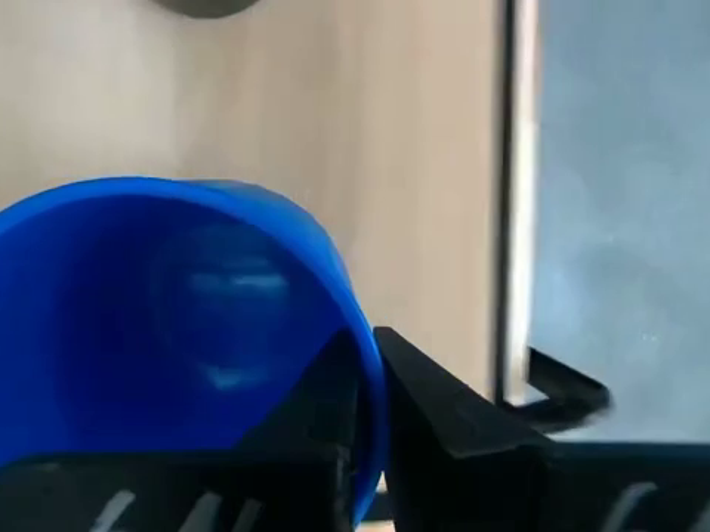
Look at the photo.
Of the spot at pixel (553, 70) and the spot at pixel (502, 398), is the latter farther from the camera? Return a boolean. False
Of the spot at pixel (204, 429) and the spot at pixel (596, 181), is the latter farther from the camera? Return a boolean. True
Of the spot at pixel (548, 237) and the spot at pixel (401, 469), is the latter farther from the camera? Return a boolean. False
Checking: how far is the spot at pixel (595, 204) from my camera right now in metres? A rough figure will do. 1.3 m
